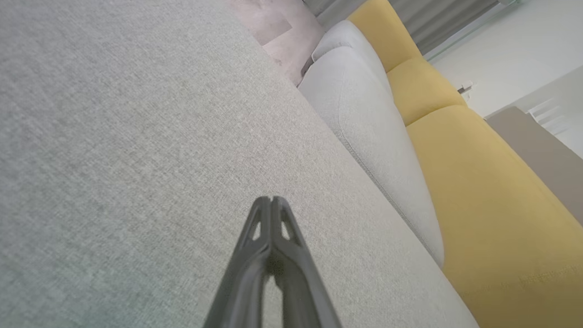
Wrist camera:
camera range gap point (505, 32) over point (193, 21) (centimeters)	221.4
point (78, 202) ↔ point (505, 32) distance (centimeters)	324.1
point (305, 179) depth beyond point (78, 202) (centimeters)	14.6
point (495, 41) depth estimate (centimeters)	246.5
which farther point (155, 25) vs point (509, 97)	point (509, 97)
dist point (193, 21) to point (509, 97) (centimeters)	208.9
point (305, 179) to point (495, 41) dist (centimeters)	300.1
